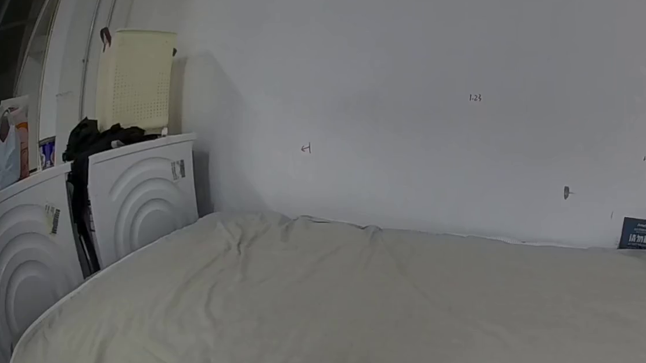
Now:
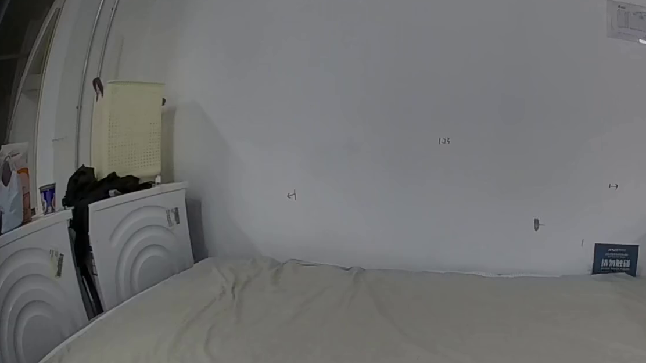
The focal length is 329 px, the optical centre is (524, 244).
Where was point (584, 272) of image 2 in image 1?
[611, 246]
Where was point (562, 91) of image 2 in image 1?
[603, 56]
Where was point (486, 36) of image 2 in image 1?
out of view
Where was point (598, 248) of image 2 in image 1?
[627, 222]
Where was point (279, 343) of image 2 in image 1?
[288, 304]
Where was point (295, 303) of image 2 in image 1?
[306, 261]
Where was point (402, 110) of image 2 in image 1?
[432, 62]
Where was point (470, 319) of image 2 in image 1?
[499, 286]
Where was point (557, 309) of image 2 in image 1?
[589, 282]
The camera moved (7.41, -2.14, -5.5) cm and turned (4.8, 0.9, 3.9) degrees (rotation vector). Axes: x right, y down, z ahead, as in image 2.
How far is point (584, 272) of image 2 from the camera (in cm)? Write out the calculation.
Same point in image 1: (611, 246)
Lens distortion: small
Corrected for the turn = (611, 246) rotated by (-4.8, -0.9, -3.9) degrees = (607, 268)
Shift in x = 607 - 584 = 23 px
Pixels from centre = 607 - 524 = 83 px
Depth = (focal length * move right - pixels from centre * move ahead) / shift = (329 * 7.41 - 83 * (-5.5)) / 23 = (2437.89 - (-456.5)) / 23 = 2894.39 / 23 = 125.8 cm
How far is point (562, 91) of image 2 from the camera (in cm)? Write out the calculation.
Same point in image 1: (603, 56)
Lens distortion: too large to triangulate
Depth by eye: about 108.0 cm
